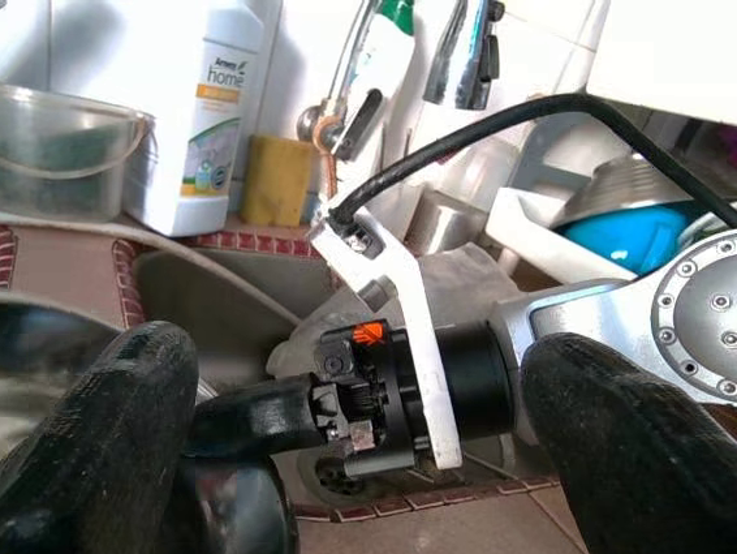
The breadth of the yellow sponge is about 2.6 inches.
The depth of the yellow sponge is 21.5 inches.
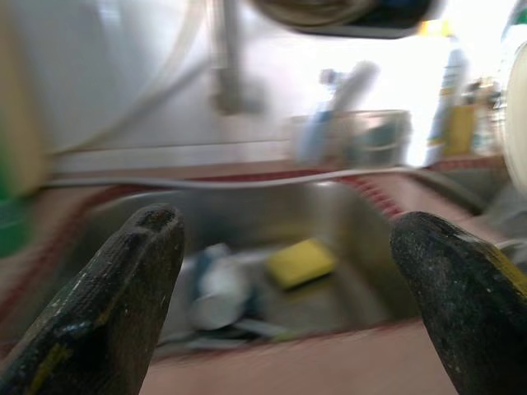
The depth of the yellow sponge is 21.4 inches.
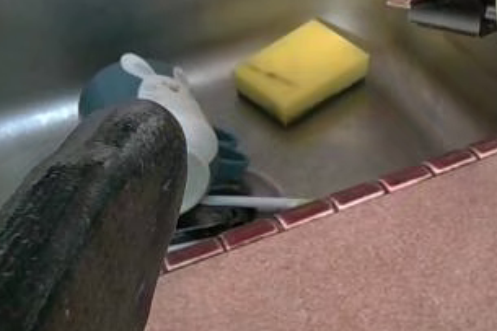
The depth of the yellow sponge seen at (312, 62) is 21.3 inches.
